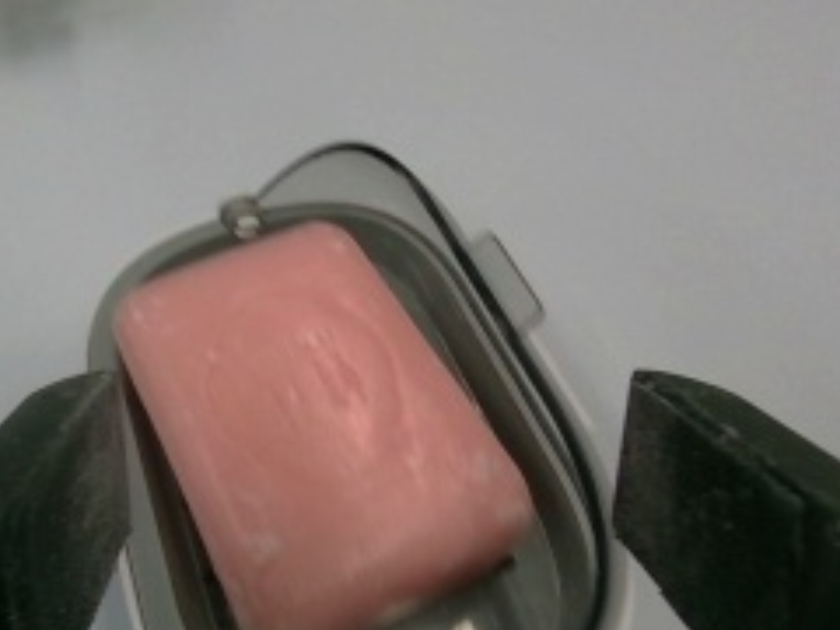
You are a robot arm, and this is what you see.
1. Find the depth of the pink soap @ x=327, y=428. Roughly is fine. Write numbers in words.
one hundred thirty-two millimetres
2. Find the true width of the pink soap @ x=327, y=428. Roughly is fine. Write numbers in words.
fifty-two millimetres
3. Estimate how far from the lens the glossy plastic dish @ x=554, y=474 is. Roughly is fine. Write numbers in words.
one hundred thirty-six millimetres
